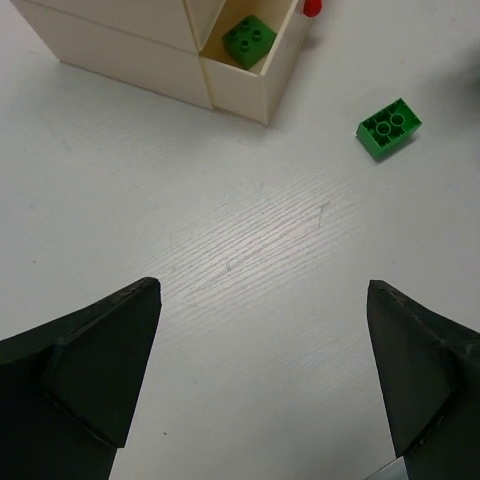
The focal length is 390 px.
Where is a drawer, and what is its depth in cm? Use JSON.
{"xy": [250, 92], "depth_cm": 32.7}
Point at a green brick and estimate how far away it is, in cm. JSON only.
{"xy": [248, 42], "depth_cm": 36.2}
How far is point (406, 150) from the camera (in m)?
0.369
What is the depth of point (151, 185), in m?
0.362
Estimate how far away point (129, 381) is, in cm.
12.1
